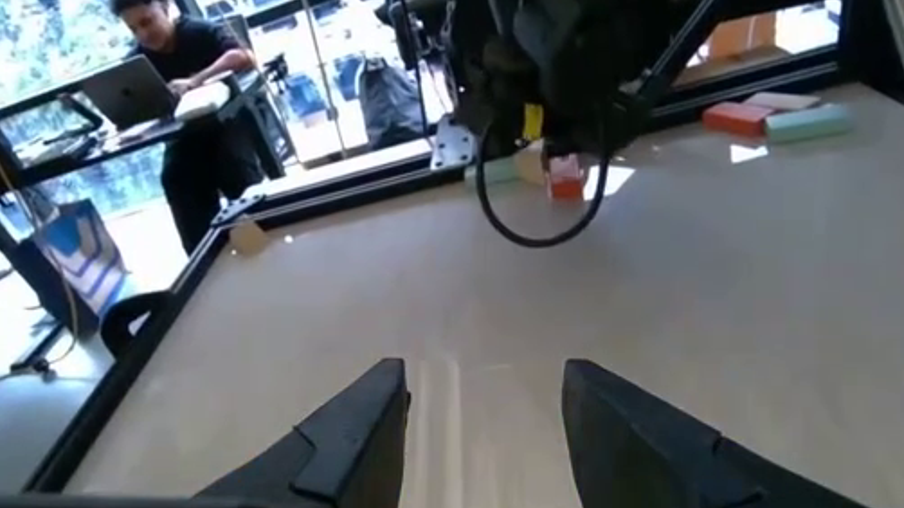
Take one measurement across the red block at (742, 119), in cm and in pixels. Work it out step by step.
Physical size ≈ 5.9 cm
Edge pixels: (705, 113), (763, 123)
Apparent size = √((763 - 705)² + (123 - 113)²) = 59 px
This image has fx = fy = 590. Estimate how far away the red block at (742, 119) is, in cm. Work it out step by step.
Depth = focal length × physical size / apparent size = 590 × 5.9 / 59 = 59.0 cm
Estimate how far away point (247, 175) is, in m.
2.339
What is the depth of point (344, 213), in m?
0.701
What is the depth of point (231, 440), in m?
0.433
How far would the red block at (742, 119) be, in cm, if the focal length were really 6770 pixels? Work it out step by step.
Depth = focal length × physical size / apparent size = 6770 × 5.9 / 59 = 677.0 cm
